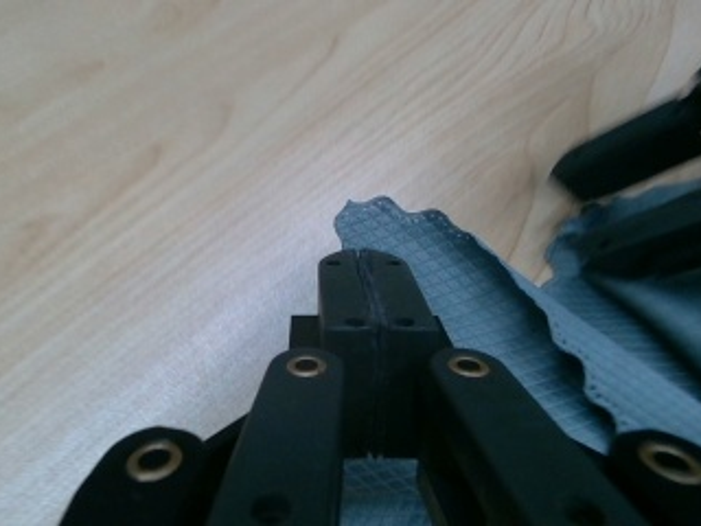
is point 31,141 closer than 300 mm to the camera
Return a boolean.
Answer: True
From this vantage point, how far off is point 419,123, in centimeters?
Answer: 19.1
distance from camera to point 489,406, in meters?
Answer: 0.065
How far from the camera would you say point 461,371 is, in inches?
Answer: 2.9
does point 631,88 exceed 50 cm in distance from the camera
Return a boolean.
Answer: False
